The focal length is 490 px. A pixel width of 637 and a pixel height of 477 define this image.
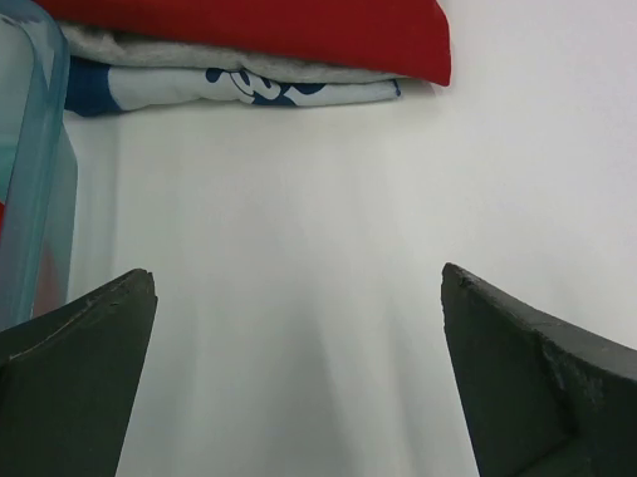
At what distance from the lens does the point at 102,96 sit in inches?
11.28

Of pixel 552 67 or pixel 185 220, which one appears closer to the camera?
pixel 185 220

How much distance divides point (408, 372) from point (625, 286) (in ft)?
0.366

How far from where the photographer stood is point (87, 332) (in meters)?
0.100

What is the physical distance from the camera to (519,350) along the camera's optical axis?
0.321 feet

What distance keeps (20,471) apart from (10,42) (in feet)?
0.819

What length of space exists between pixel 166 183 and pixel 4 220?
11.0cm

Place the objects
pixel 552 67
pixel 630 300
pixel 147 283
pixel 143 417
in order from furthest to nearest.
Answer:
pixel 552 67
pixel 630 300
pixel 143 417
pixel 147 283

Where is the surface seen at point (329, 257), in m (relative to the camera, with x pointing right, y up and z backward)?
(0.005, -0.010, -0.249)

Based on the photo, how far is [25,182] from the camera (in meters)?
0.179

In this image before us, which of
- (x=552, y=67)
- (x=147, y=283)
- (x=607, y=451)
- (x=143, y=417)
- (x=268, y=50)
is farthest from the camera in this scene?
(x=552, y=67)

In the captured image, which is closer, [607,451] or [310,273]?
[607,451]

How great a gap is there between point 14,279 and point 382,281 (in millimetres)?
157

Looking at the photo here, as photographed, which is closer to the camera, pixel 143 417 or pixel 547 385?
pixel 547 385

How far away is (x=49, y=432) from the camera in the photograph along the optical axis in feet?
0.283

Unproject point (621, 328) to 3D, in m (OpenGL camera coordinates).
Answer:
(0.135, -0.040, -0.228)

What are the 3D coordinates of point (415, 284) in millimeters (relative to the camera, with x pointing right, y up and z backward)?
(46, -22, -241)

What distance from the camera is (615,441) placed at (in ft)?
0.228

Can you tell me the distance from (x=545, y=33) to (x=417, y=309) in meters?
0.222

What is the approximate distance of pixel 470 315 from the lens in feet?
0.409

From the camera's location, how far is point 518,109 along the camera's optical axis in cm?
29.6

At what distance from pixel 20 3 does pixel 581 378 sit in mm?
281

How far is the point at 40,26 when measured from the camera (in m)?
0.225
